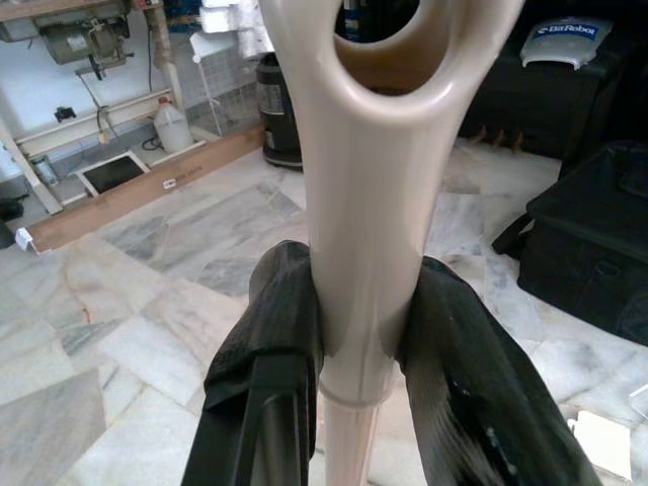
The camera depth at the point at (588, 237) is 82.5 centimeters.
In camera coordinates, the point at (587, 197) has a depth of 91.4 centimeters.
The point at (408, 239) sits 6.9 centimeters from the camera.
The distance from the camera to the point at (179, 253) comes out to 130.0 centimeters.
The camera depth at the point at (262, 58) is 151.8 centimeters.
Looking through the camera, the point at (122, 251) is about 134.9 centimeters away.
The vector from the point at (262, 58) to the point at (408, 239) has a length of 162.6 centimeters.
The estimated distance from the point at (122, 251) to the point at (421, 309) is 145.6 centimeters.
